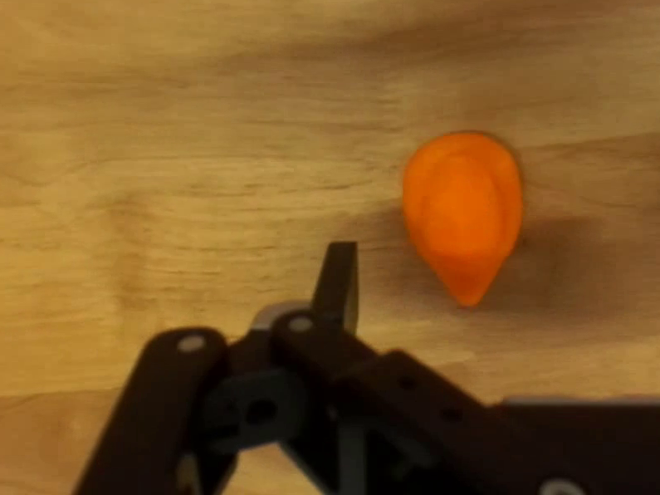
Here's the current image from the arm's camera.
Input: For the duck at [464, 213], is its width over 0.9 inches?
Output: yep
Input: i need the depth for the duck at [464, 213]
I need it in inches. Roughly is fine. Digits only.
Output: 7
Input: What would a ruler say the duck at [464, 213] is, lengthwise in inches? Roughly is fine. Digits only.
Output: 2
